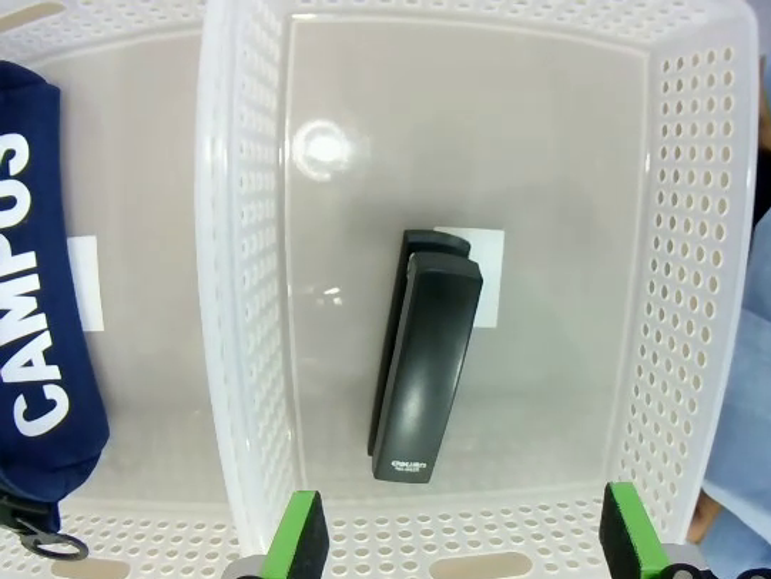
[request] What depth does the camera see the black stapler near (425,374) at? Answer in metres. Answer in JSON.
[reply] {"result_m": 0.22}
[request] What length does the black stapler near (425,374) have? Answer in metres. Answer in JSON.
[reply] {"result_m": 0.12}
